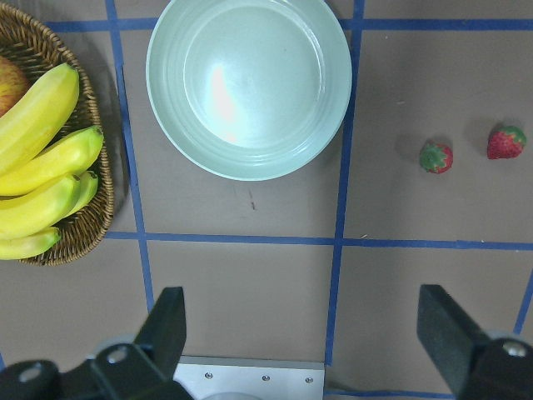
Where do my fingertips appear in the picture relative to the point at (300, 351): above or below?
above

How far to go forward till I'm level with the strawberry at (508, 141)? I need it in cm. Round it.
24 cm

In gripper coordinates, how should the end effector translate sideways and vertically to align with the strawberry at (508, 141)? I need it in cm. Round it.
21 cm right / 5 cm up

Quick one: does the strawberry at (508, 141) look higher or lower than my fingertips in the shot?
higher

